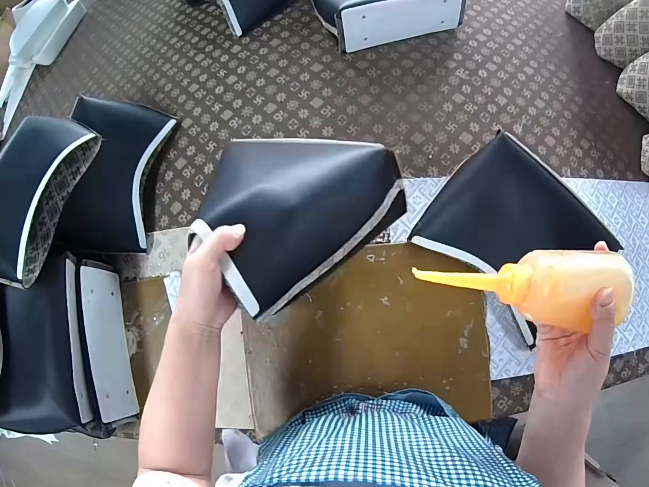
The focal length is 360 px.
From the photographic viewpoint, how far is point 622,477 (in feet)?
3.281

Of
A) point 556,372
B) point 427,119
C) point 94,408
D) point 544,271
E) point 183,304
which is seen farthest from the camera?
point 427,119

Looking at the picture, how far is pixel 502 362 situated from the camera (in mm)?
532

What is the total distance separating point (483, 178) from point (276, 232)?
36.1 centimetres

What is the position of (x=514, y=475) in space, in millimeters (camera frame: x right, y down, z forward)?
(150, 195, 222)

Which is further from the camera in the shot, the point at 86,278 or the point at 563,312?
the point at 86,278

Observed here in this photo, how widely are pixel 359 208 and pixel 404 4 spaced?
511 mm

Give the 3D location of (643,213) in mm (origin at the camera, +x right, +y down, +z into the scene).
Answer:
(677, -77, 547)

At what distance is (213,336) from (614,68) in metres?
1.057

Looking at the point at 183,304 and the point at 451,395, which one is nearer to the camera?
the point at 183,304

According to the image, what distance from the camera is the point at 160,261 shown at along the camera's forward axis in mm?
651

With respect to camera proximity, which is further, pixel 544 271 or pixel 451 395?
pixel 451 395

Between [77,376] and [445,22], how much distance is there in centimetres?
99.1

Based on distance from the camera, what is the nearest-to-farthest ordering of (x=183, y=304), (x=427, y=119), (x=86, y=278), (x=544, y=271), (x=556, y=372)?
(x=544, y=271)
(x=556, y=372)
(x=183, y=304)
(x=86, y=278)
(x=427, y=119)

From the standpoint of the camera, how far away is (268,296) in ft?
1.176

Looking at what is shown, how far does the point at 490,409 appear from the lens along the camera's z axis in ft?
1.671

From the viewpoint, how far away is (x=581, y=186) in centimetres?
58.2

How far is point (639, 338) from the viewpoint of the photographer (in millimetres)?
492

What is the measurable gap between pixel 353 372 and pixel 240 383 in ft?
0.633

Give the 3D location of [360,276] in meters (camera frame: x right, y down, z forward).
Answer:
(0.058, 0.054, 0.587)

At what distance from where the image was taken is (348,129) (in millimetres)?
663

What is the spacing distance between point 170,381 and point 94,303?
0.348 meters

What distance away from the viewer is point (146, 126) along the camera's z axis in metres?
0.672
